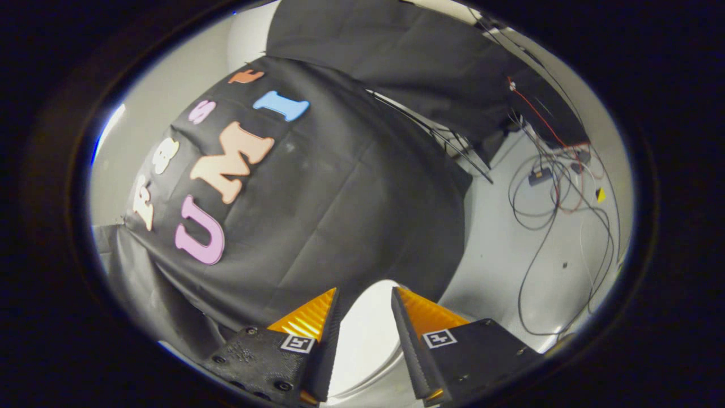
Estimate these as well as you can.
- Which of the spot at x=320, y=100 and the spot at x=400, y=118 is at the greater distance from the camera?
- the spot at x=400, y=118
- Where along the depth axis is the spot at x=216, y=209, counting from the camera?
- 59.0 centimeters
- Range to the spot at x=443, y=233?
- 70.2 centimeters
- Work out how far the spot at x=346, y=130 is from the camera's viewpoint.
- 67.6 centimeters
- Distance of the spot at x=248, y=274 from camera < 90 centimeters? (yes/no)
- yes
